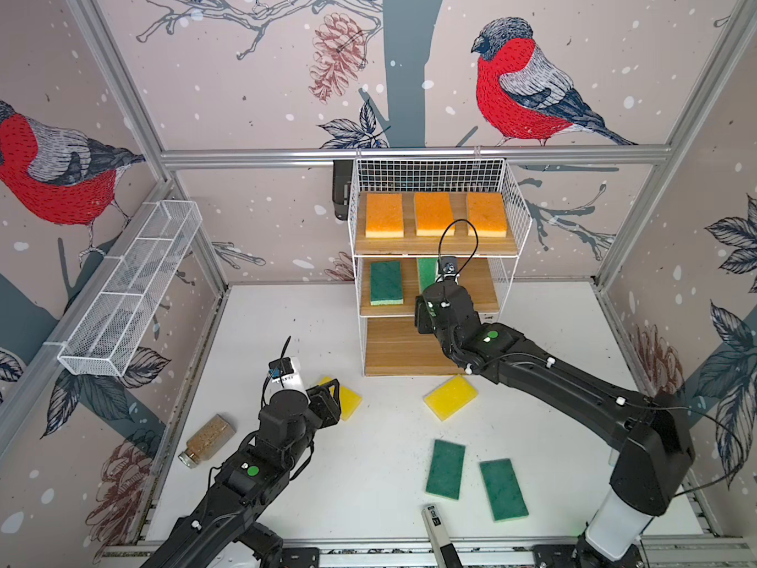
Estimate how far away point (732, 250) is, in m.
0.77
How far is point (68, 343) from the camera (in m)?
0.65
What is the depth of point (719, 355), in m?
0.81
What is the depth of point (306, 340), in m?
1.10
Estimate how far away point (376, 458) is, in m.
0.89
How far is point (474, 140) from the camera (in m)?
0.95
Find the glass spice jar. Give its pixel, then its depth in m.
(214, 435), 0.878 m
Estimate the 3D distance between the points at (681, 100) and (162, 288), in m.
1.17
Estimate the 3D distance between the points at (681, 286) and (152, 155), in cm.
126.0
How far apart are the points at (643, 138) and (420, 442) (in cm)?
87.7
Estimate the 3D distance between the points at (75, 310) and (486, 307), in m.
0.76
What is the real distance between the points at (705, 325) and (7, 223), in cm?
125.9
